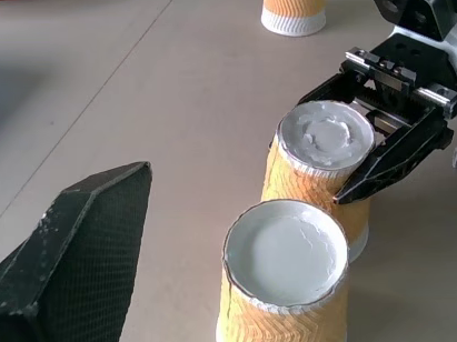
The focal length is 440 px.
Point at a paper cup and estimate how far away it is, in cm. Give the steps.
Location: (281, 325)
Edges: (221, 295), (346, 305)
Size in the image = sqrt((346 - 221)^2 + (305 - 295)^2) = 125 px
True size ≈ 5.6 cm
Distance from the camera = focal length * true size / size in the image = 440 * 5.6 / 125 = 19.7 cm
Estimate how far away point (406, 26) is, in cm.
25.1
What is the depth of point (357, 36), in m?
0.44
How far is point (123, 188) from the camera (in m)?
0.09
